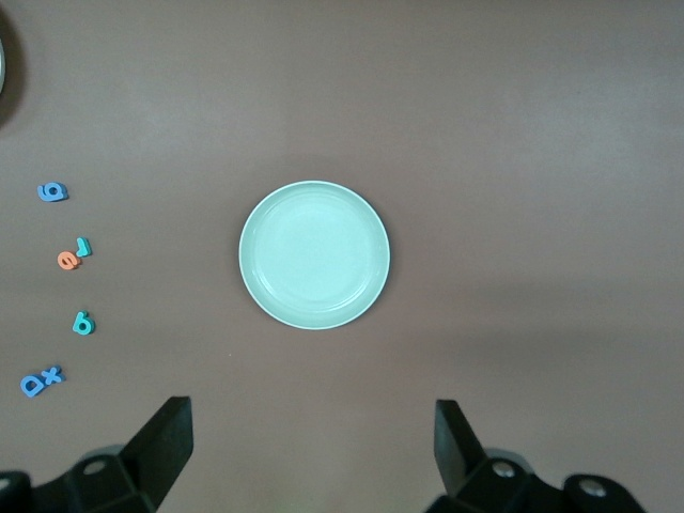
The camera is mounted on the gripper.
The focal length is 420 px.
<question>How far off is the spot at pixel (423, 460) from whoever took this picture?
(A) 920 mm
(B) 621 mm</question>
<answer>(B)</answer>
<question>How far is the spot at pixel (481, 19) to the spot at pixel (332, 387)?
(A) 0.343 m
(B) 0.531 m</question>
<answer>(B)</answer>
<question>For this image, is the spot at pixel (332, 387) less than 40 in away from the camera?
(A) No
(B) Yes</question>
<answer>(B)</answer>
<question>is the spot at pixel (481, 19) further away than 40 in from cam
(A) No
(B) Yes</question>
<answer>(A)</answer>
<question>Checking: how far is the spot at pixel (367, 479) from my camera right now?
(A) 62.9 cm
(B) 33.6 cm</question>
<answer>(A)</answer>
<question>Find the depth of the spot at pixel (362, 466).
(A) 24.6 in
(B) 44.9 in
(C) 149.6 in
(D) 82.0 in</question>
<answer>(A)</answer>
